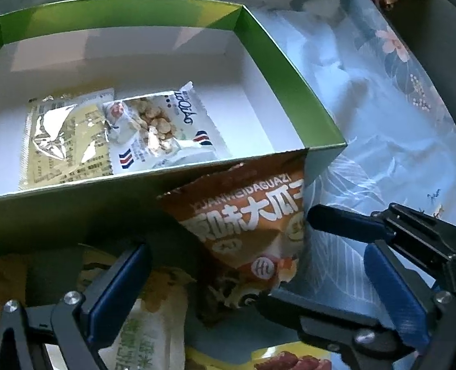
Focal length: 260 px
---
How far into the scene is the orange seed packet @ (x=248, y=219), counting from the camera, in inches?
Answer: Looks like 4.3in.
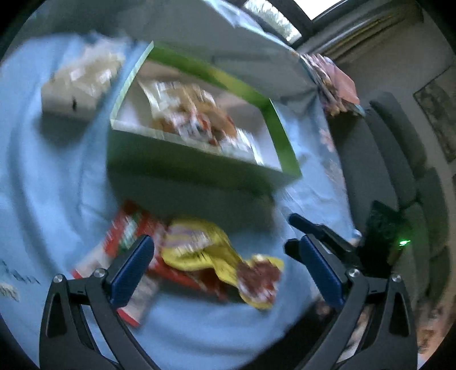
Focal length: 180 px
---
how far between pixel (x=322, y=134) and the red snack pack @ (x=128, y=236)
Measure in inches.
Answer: ~29.7in
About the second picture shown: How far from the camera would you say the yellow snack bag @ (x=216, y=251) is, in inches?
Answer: Roughly 6.5in from the viewpoint.
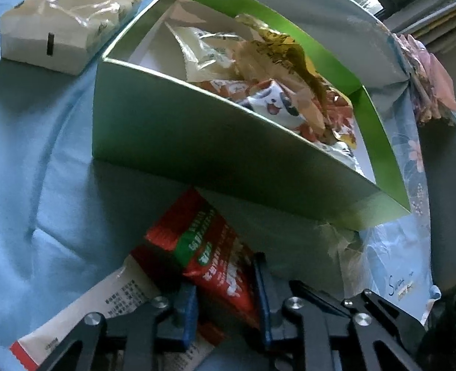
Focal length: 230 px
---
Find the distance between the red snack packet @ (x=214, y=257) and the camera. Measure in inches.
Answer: Estimated at 3.7in.
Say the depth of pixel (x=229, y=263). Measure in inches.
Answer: 3.9in.
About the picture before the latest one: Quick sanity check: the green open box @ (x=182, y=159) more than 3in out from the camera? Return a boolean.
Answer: true
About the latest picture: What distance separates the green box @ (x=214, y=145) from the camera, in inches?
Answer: Maybe 4.1in.
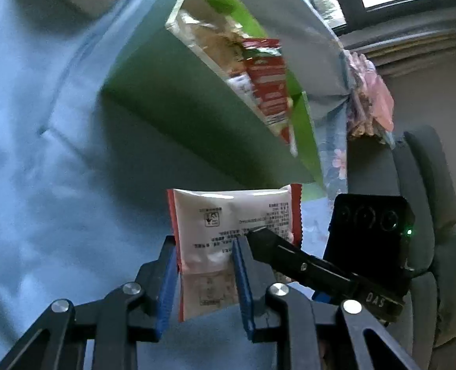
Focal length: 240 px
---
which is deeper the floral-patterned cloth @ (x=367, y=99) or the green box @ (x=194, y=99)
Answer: The floral-patterned cloth is further away.
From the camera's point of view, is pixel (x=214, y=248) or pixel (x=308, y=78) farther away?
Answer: Pixel (x=308, y=78) lies farther out.
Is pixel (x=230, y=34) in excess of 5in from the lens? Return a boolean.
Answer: true
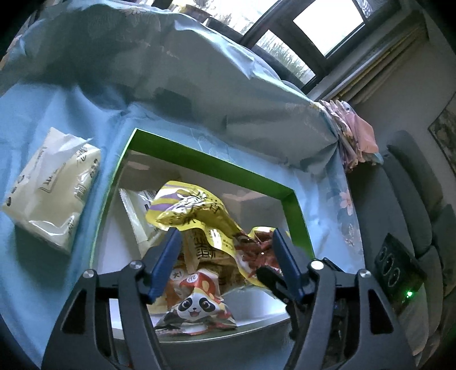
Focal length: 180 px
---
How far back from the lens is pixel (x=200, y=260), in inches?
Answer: The depth is 5.5in.
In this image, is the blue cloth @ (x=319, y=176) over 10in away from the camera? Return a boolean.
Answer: true
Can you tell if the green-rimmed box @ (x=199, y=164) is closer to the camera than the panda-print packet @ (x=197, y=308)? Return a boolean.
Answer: false
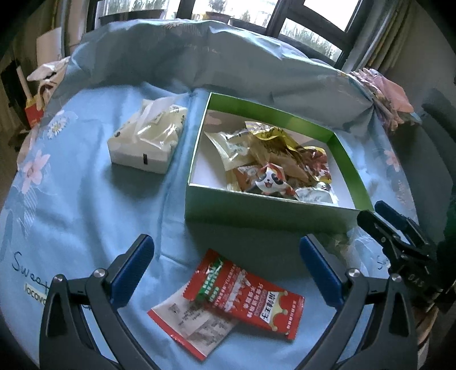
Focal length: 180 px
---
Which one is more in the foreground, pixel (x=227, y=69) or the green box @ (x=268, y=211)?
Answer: The green box @ (x=268, y=211) is nearer the lens.
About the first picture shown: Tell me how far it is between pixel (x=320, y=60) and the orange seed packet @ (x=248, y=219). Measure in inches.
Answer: About 13.2in, straight-line.
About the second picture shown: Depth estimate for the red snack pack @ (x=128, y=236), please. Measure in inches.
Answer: About 4.9in from the camera.
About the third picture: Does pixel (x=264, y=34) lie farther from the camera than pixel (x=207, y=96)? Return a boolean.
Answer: true
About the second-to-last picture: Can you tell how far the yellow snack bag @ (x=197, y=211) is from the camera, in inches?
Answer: Depth: 6.0in.
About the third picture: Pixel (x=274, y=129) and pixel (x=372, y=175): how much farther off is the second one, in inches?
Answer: Pixel (x=372, y=175) is 5.3in farther back.
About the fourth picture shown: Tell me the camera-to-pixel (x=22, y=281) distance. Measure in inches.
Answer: The depth is 3.0in.
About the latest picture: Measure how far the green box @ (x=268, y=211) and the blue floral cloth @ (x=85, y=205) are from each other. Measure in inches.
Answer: They're about 8.7in apart.
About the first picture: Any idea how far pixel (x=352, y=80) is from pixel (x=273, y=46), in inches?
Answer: Close to 7.6in.
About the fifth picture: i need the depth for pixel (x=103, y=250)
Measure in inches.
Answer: 5.4in.
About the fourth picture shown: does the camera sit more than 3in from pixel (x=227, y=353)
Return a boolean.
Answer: true
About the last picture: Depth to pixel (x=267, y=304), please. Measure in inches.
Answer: 5.7in from the camera.
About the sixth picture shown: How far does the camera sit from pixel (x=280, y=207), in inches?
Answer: Its depth is about 6.7in.
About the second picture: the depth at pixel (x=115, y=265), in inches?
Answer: 2.7in or so.
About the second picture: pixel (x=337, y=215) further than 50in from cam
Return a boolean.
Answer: false
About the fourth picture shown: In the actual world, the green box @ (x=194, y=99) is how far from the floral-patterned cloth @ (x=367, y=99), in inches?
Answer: About 33.3in apart.
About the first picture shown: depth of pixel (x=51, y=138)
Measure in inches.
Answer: Roughly 6.3in.
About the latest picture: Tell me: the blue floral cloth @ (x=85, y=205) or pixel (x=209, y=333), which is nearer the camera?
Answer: Pixel (x=209, y=333) is closer to the camera.
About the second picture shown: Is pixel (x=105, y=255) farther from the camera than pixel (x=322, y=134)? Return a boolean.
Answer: false
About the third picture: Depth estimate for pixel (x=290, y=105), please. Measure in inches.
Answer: The depth is 4.6in.
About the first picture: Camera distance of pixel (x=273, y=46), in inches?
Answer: It's roughly 7.6in from the lens.
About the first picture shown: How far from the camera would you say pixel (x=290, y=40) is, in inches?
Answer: The camera is 13.6in from pixel (x=290, y=40).
